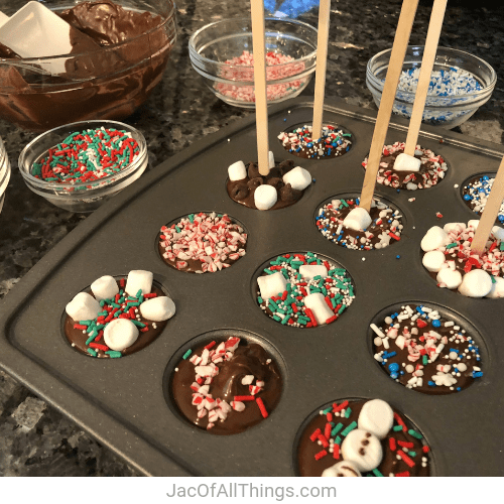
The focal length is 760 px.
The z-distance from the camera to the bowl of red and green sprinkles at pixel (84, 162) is 0.43 metres.
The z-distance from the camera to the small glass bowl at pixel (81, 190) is 0.40 metres.
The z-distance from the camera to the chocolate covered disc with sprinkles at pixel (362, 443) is 0.31 metres.
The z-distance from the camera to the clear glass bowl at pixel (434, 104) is 0.43 metres.
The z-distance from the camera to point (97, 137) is 0.44 metres.
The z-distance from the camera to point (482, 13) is 0.60 metres.
